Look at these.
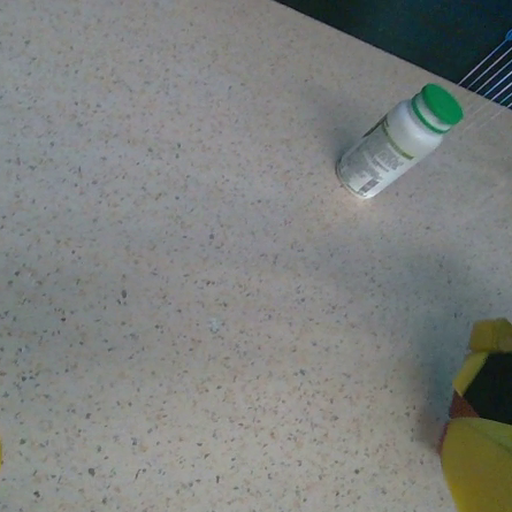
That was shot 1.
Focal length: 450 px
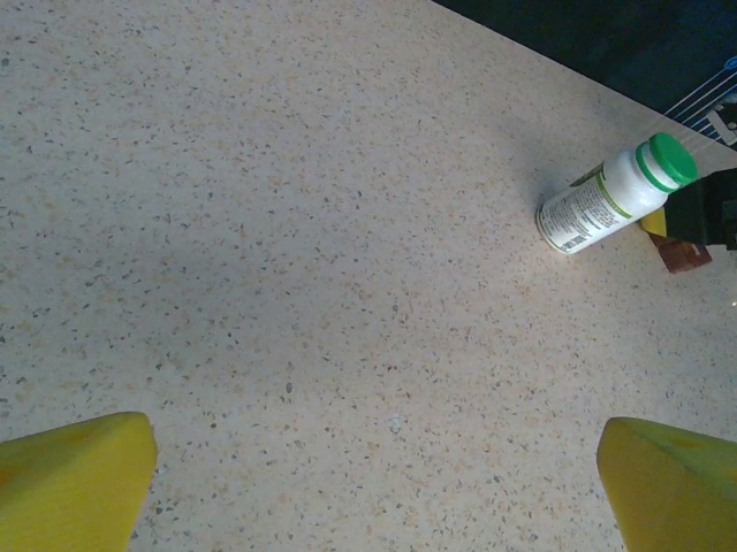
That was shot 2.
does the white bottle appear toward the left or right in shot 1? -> right
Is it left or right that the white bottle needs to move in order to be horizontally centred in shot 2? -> left
